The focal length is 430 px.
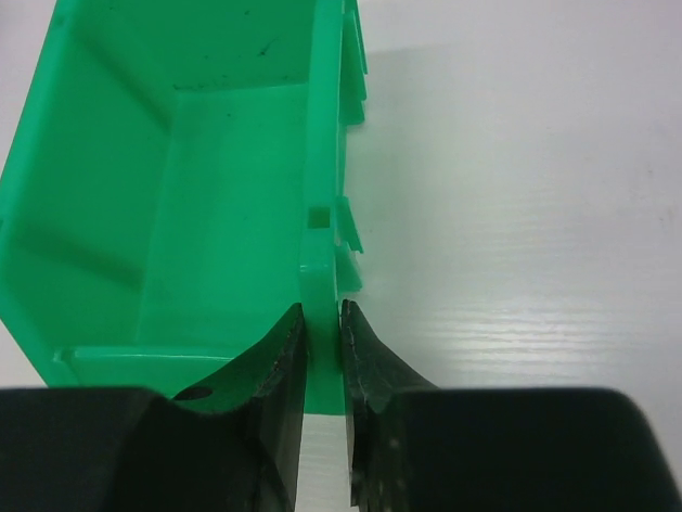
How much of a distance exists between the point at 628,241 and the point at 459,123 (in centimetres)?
9.5

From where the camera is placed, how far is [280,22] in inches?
7.92

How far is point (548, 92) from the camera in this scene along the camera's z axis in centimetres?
21.2

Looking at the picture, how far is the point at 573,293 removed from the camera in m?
0.185

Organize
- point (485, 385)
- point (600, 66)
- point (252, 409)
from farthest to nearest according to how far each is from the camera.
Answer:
point (600, 66) → point (485, 385) → point (252, 409)

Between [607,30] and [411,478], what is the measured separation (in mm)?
262

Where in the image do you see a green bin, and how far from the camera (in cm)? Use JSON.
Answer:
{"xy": [176, 212], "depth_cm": 22.2}

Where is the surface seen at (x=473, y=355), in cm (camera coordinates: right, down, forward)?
(5.8, 4.3, 18.6)

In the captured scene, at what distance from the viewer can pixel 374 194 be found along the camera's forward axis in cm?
21.3

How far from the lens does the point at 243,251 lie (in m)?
0.211

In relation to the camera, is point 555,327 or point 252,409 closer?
point 252,409

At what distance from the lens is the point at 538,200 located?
0.653 ft

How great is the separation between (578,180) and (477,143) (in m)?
0.049

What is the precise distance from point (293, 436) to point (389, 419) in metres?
0.067

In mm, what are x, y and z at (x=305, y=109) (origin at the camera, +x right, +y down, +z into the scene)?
(-19, -79, 230)

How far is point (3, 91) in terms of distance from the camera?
278 millimetres

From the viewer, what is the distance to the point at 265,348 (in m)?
0.102

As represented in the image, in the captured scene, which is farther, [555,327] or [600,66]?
[600,66]
